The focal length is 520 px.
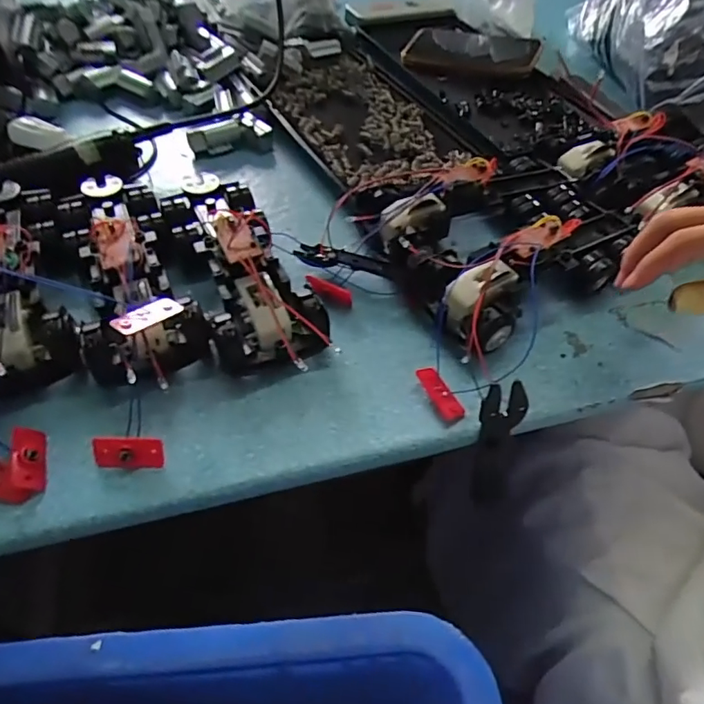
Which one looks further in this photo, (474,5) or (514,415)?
(474,5)

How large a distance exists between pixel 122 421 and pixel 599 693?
37.5 cm

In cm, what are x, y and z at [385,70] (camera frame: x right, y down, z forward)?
(4.1, -34.8, 64.5)

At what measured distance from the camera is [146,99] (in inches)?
23.03

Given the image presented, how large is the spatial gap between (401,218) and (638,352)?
19.8 centimetres

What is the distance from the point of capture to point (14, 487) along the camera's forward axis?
0.910 ft

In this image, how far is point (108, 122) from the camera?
576mm

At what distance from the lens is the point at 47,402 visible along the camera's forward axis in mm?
320

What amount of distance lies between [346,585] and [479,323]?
0.580m

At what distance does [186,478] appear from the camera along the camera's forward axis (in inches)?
11.57

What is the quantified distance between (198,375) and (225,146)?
0.289 m

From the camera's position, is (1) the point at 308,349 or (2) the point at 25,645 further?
(1) the point at 308,349

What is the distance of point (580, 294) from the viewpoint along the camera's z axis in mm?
399

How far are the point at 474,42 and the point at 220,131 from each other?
426 mm

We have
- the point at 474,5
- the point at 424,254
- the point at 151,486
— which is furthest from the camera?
the point at 474,5

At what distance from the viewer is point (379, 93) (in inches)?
23.67

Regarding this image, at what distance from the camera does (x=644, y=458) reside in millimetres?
425

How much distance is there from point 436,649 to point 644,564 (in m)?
0.222

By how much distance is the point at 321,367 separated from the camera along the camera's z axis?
351 millimetres

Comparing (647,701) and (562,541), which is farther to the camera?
(562,541)

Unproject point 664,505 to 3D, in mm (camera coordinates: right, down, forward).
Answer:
(243, 120, 406)

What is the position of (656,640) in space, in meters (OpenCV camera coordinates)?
(0.198, 0.188, 0.340)

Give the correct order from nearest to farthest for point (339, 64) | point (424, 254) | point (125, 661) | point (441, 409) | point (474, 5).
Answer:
point (125, 661), point (441, 409), point (424, 254), point (339, 64), point (474, 5)
